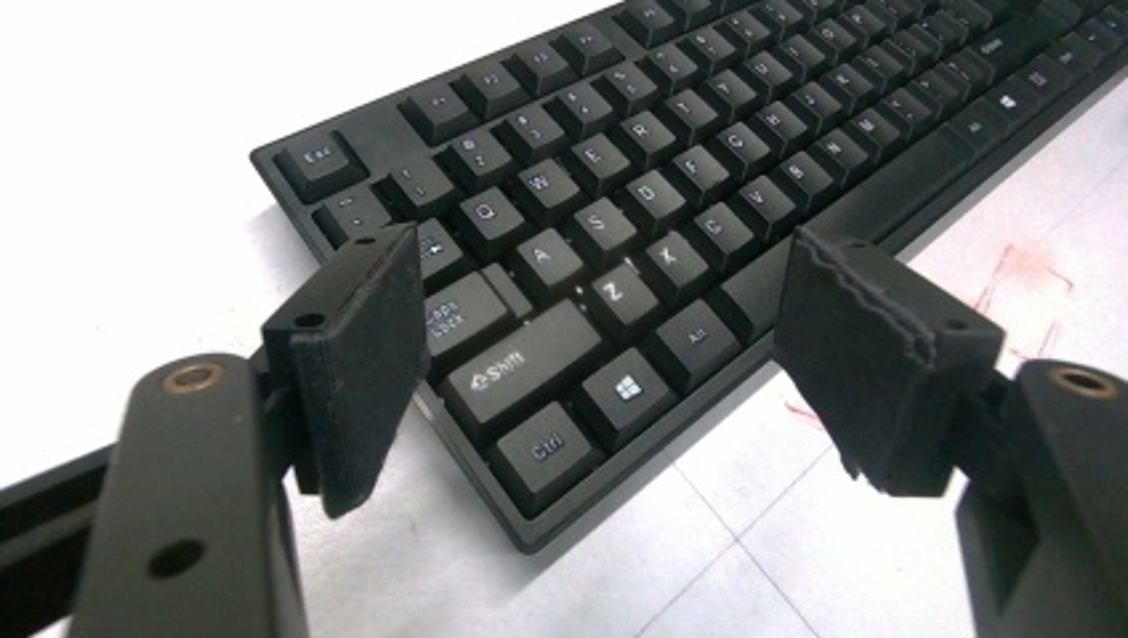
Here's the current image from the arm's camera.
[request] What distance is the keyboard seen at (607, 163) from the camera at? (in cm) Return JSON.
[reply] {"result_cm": 16.4}
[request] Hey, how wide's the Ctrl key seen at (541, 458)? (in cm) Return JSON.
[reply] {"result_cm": 2.0}
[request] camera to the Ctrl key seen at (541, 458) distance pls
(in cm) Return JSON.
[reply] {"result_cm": 12.5}
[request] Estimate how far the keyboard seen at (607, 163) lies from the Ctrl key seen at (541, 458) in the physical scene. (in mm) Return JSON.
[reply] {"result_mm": 86}
